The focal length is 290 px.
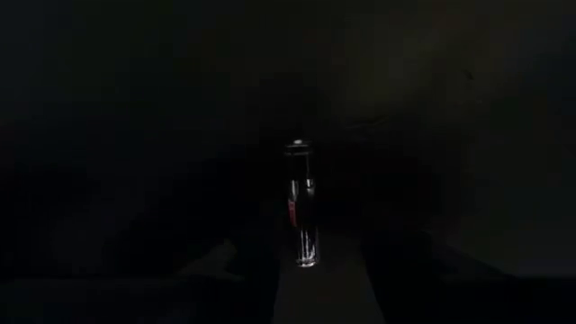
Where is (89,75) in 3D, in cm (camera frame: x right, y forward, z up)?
(-6.9, 9.9, 3.1)

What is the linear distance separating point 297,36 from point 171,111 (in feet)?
0.165

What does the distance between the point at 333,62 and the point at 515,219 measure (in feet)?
0.298

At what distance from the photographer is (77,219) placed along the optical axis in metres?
0.109

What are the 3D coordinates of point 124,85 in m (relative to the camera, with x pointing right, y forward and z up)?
(-0.057, 0.100, 0.027)

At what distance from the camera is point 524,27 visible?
97 mm

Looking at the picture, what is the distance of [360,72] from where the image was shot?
0.327 ft

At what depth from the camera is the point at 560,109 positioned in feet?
0.335

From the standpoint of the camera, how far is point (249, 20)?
0.317ft

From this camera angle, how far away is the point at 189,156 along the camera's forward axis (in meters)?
0.105

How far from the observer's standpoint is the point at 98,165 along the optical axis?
4.14 inches

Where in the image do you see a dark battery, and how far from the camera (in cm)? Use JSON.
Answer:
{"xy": [302, 211], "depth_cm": 10.5}

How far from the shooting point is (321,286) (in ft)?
0.375

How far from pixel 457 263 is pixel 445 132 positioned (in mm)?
57
